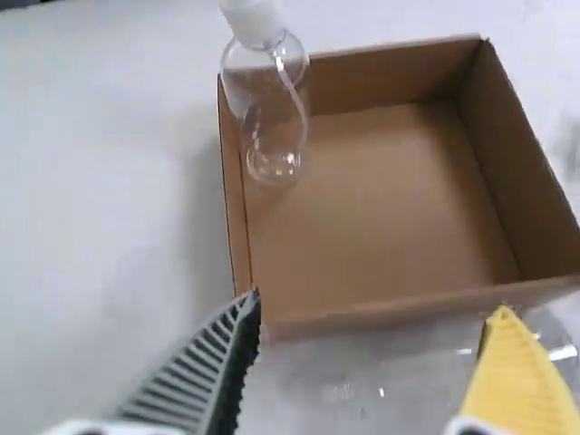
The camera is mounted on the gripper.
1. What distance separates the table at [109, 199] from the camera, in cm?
26.1
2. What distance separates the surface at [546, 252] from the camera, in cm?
21.2
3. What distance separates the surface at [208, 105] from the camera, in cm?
28.8
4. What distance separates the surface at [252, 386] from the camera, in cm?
21.1
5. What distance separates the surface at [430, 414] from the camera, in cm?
20.2
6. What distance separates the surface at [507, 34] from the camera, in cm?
30.5
